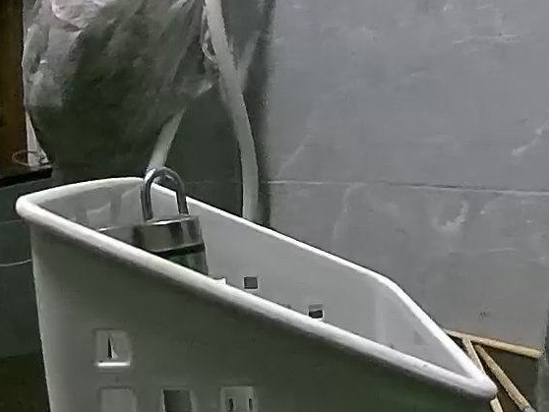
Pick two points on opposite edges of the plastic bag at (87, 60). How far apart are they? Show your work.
Real size ~ 20.9 cm
Endpoints: (23, 65), (202, 52)
Size in pixels = sqrt((202 - 23)**2 + (65 - 52)**2) = 179 px
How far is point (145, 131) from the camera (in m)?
0.837
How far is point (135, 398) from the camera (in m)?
0.113
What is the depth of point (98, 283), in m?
0.105
